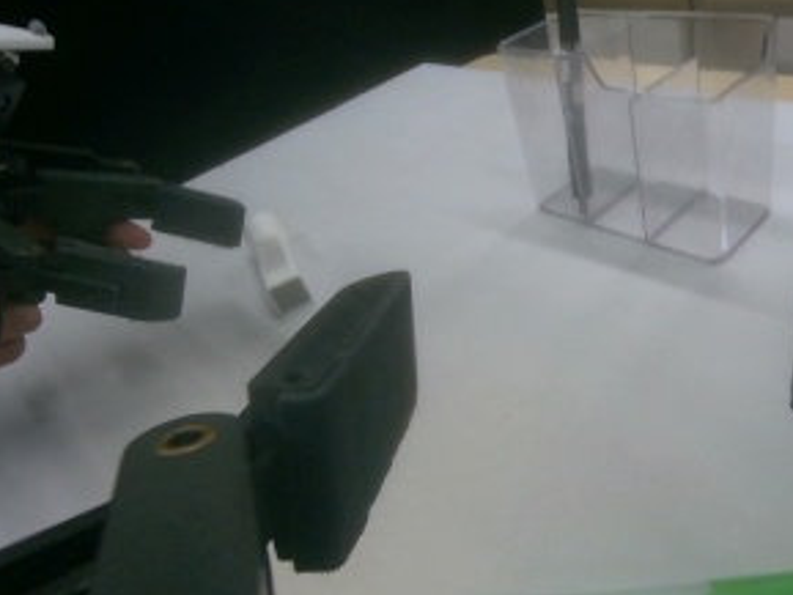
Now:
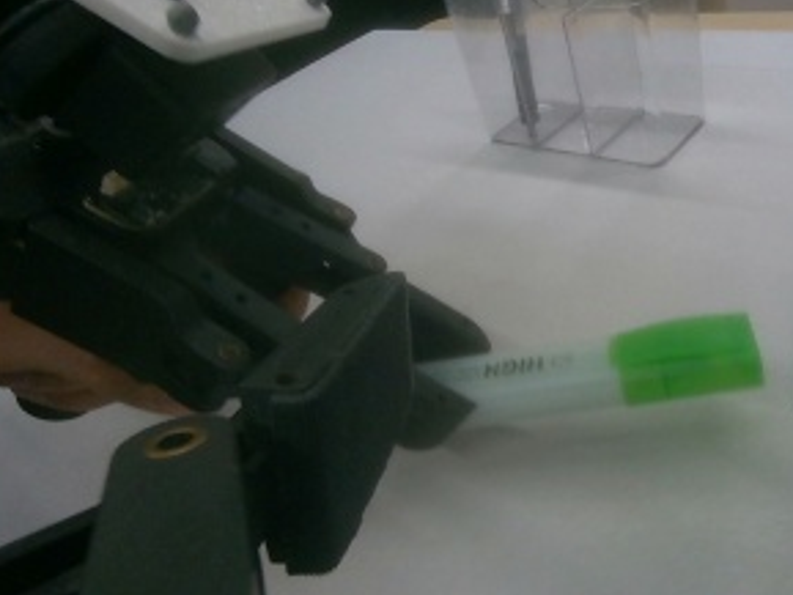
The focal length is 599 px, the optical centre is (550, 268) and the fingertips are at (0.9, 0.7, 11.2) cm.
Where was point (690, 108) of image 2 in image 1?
[756, 195]
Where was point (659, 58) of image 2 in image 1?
[729, 148]
